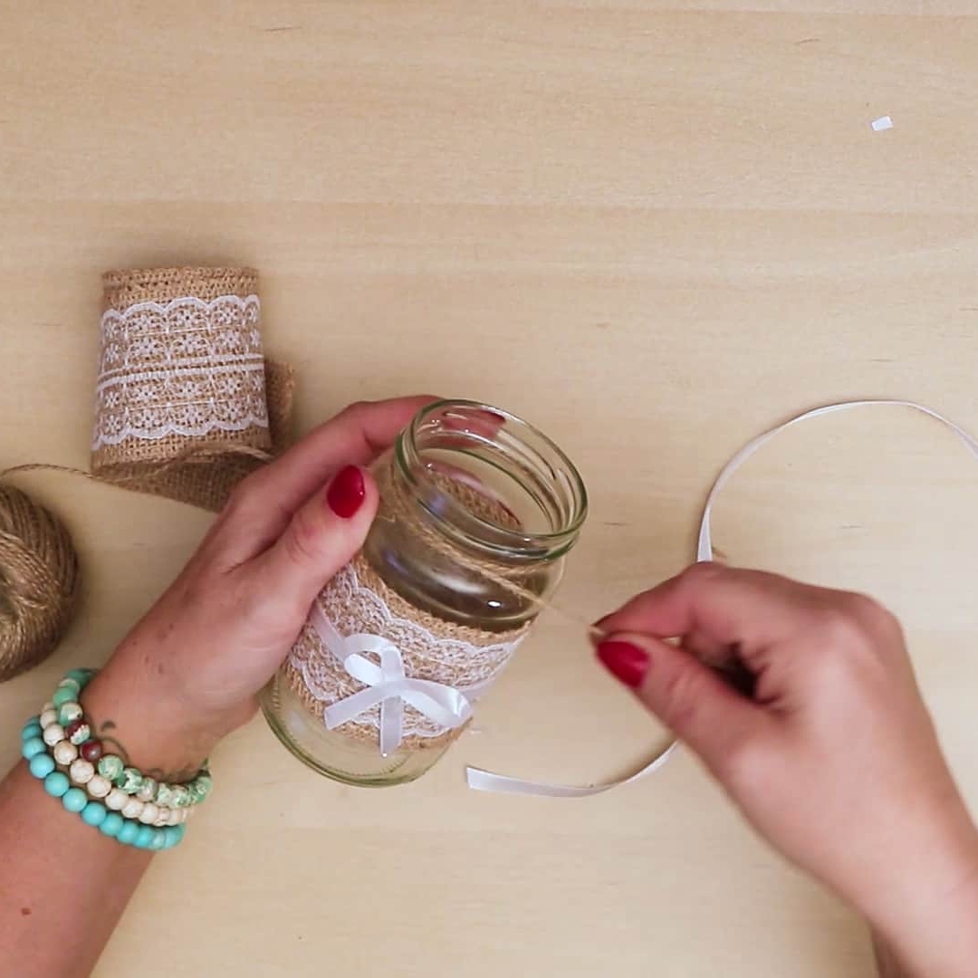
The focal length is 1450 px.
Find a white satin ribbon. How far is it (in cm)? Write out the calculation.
Pixel: (708, 555)
Opposite edges: (484, 791), (923, 404)
Size in the image = √((923 − 484)² + (791 − 404)²) = 585 px
True size ≈ 23.4 cm
Distance from the camera = focal length × true size ÷ size in the image = 1450 × 23.4 ÷ 585 = 58.0 cm
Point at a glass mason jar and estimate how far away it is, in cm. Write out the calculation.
Pixel: (430, 589)
Opposite edges: (322, 773), (532, 425)
Size in the image = √((532 − 322)² + (773 − 425)²) = 406 px
True size ≈ 13.2 cm
Distance from the camera = focal length × true size ÷ size in the image = 1450 × 13.2 ÷ 406 = 47.1 cm
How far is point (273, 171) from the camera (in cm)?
59.9
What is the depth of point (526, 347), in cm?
59.5
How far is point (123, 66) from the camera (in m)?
0.601
